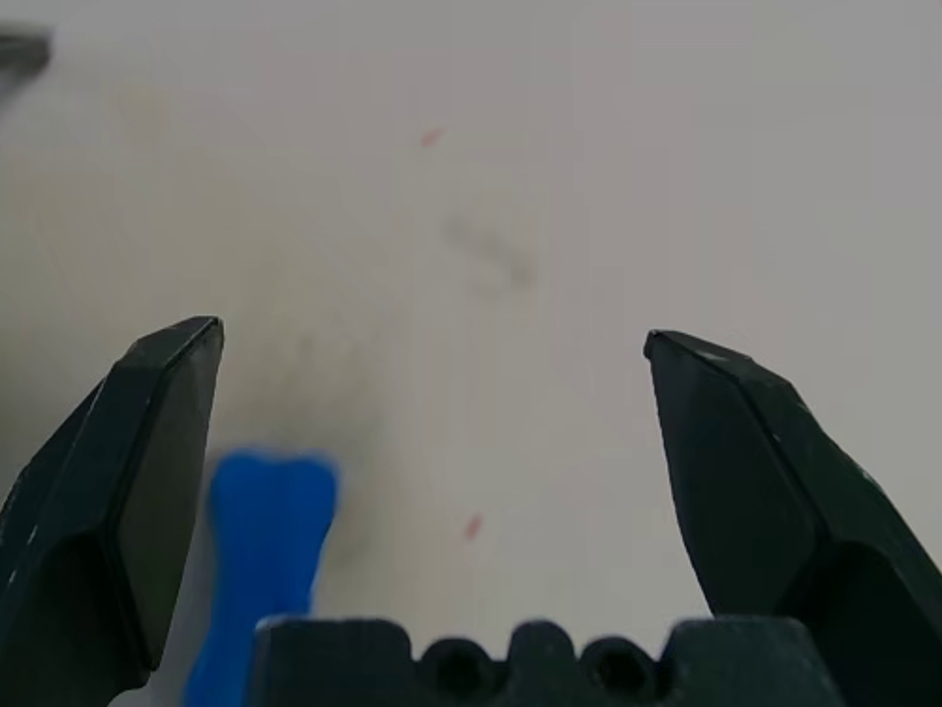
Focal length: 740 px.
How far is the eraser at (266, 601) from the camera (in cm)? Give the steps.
Real size ≈ 2.2 cm
Edges: (211, 594), (311, 607)
Apparent size = √((311 - 211)² + (607 - 594)²) = 101 px
Depth = focal length · real size / apparent size = 740 · 2.2 / 101 = 16.1 cm
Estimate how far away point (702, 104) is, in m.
0.267
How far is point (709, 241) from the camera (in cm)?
23.6
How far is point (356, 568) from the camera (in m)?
0.179
